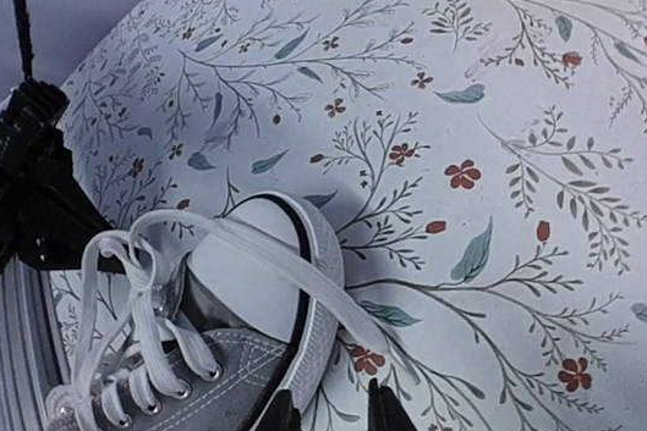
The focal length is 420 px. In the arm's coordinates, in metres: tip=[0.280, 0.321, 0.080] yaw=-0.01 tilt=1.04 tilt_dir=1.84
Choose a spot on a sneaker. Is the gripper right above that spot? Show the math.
Sneaker: pixel (232, 321)
Where the gripper would land: (414, 405)
Gap right in the picture ≈ -0.059 m
Gap up in the picture ≈ 0.033 m
Picture right, in the arm's axes = (cos(yaw), sin(yaw)) = (cos(-0.01), sin(-0.01)) = (1.000, -0.010)
Picture up, in the arm's axes = (-sin(yaw), cos(yaw)) = (0.010, 1.000)
Move = gap right × picture right + gap up × picture up = -0.059 × (1.000, -0.010) + 0.033 × (0.010, 1.000) = (-0.059, 0.034) m
Target = tip + move = (0.280, 0.321) + (-0.059, 0.034) = (0.221, 0.355) m
Length of the move = √((-0.059)² + 0.034²) = 0.068 m
Lined up (within 0.02 m)? 0.068 ≥ 0.02, so no
